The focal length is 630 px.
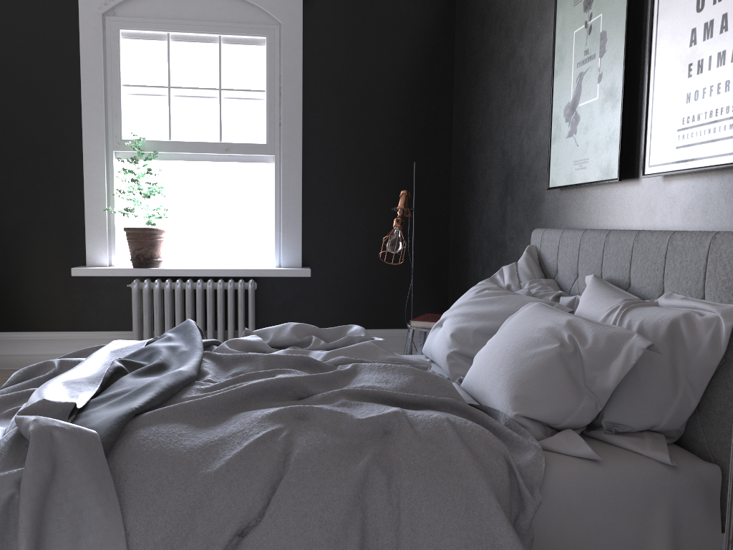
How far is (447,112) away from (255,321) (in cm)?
261

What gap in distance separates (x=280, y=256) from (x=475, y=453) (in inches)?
158

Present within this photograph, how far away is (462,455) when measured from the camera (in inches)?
74.4

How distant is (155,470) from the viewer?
1768 mm

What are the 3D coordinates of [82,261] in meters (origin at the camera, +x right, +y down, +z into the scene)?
(-2.49, -0.23, 5.57)

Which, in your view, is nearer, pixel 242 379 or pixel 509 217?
pixel 242 379

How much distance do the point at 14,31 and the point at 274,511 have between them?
5.27 m

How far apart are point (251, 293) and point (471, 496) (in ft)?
12.7

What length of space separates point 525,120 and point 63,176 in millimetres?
3901

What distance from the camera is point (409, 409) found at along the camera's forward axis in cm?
214

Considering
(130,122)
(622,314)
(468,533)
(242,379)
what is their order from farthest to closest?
(130,122) → (242,379) → (622,314) → (468,533)

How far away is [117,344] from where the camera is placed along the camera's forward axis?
3072 millimetres

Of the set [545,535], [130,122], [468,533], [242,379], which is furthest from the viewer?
[130,122]

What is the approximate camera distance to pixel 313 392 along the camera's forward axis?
2351 millimetres

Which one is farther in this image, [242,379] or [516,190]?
[516,190]

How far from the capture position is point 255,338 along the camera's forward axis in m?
3.05

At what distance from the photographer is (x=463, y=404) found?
2183mm

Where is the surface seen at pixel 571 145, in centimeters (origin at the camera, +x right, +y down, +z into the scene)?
(108, -75, 335)

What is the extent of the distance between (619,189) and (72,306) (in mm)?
4643

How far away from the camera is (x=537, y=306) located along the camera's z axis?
256cm

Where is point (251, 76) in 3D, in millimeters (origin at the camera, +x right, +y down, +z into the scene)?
(-1000, -1839, 5523)

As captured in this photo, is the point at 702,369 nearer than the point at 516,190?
Yes

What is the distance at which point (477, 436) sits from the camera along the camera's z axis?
198 cm
